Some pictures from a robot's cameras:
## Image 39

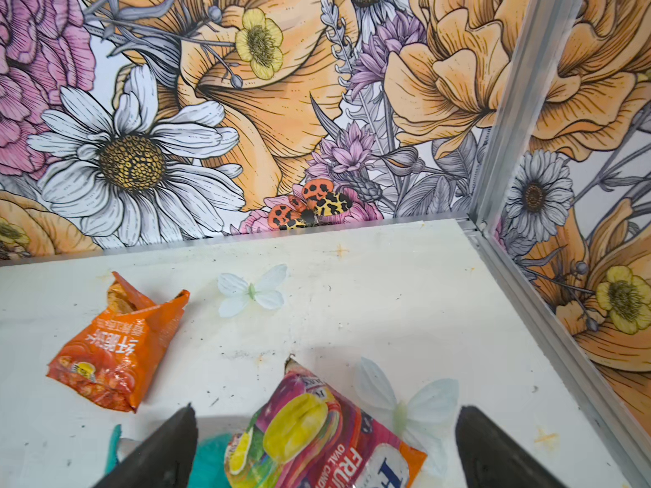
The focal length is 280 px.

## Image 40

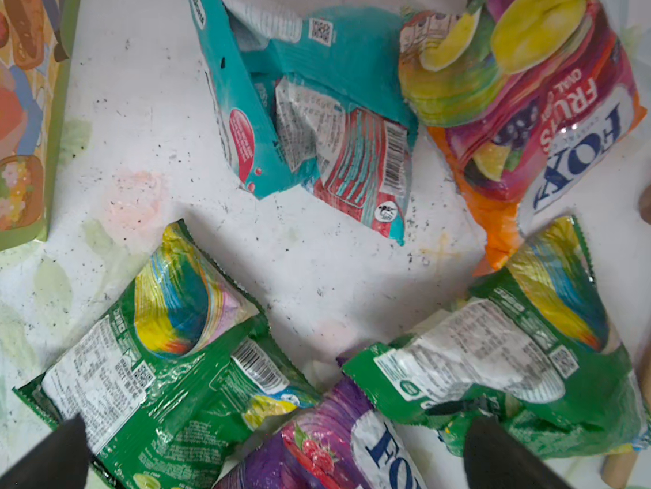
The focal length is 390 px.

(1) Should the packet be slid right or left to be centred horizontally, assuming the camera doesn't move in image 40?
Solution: Right
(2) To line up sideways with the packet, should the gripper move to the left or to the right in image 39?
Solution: Left
